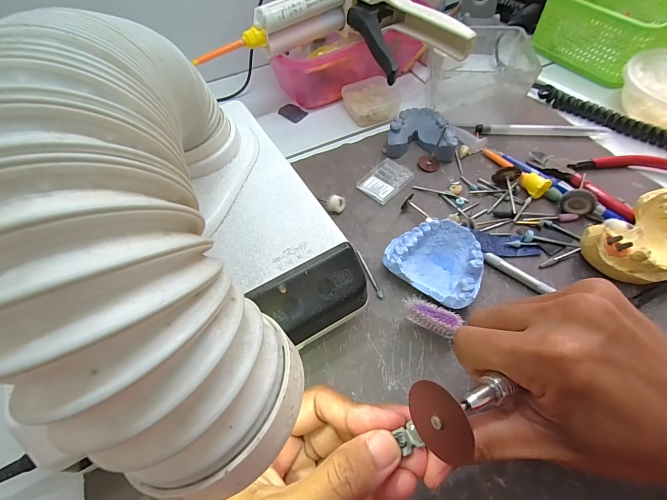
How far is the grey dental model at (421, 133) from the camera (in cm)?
33.0
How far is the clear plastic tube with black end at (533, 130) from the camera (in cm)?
33.8
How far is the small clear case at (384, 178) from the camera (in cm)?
31.3
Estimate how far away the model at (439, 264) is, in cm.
24.8
